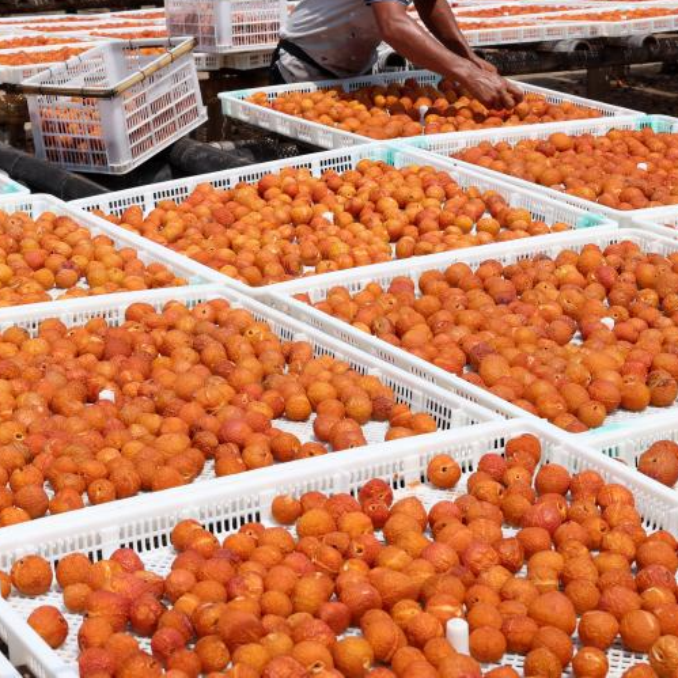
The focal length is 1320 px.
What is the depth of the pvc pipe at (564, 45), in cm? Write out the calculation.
Edge pixels: (538, 46), (590, 46)
Actual size ≈ 30.3 cm
Size in the image = 590 - 538 = 52 px
Depth = focal length * actual size / size in the image = 1320 * 30.3 / 52 = 769.2 cm
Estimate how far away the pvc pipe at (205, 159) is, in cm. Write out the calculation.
Edge pixels: (171, 170), (252, 157)
Actual size ≈ 35.8 cm
Size in the image = sqrt((252 - 171)^2 + (170 - 157)^2) = 82 px
Depth = focal length * actual size / size in the image = 1320 * 35.8 / 82 = 576.3 cm
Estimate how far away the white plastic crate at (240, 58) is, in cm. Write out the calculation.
Edge pixels: (205, 64), (272, 56)
Actual size ≈ 36.7 cm
Size in the image = sqrt((272 - 205)^2 + (64 - 56)^2) = 67 px
Depth = focal length * actual size / size in the image = 1320 * 36.7 / 67 = 723.0 cm
